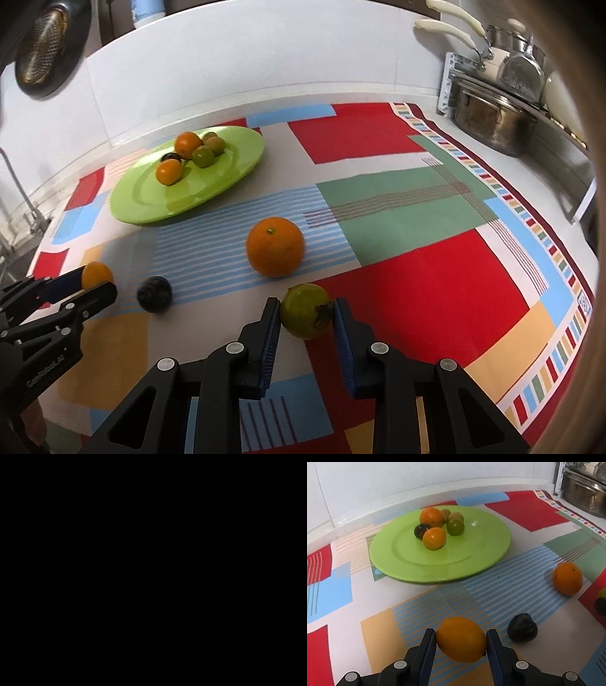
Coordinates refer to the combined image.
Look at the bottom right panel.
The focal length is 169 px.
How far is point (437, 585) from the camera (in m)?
0.200
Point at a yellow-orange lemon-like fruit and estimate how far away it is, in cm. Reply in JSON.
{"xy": [461, 639], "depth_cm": 10.4}
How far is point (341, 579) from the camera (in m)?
0.217
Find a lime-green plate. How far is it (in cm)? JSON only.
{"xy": [482, 547], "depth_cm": 23.7}
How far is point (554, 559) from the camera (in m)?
0.234
